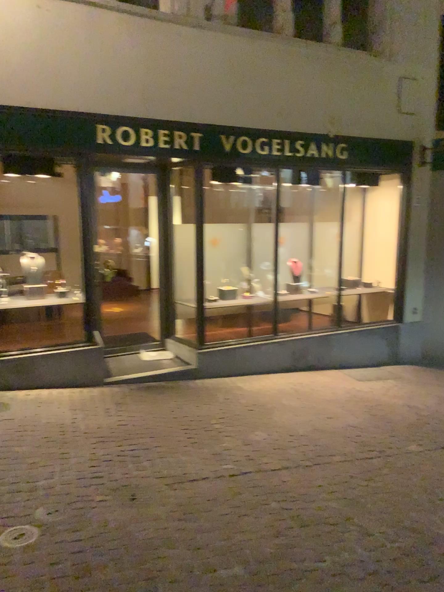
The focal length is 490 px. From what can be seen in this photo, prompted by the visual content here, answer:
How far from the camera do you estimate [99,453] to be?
376 cm

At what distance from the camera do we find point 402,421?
493 centimetres

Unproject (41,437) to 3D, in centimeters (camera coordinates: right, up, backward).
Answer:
(-144, -118, -393)

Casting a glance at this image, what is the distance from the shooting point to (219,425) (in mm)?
4535

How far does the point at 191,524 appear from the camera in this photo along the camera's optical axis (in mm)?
2891

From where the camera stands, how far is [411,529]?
9.90 feet

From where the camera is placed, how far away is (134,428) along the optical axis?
4.30 metres

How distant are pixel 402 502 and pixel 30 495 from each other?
2.46 metres

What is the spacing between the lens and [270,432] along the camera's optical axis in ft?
14.6

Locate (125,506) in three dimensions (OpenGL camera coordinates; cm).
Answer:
(-60, -134, -304)

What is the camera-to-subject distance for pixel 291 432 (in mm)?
4480

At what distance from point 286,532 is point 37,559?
4.52ft

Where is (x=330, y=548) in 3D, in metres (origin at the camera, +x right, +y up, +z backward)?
(0.61, -1.45, -2.75)

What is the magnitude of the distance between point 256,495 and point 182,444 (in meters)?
0.95

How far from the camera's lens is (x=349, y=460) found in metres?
3.97
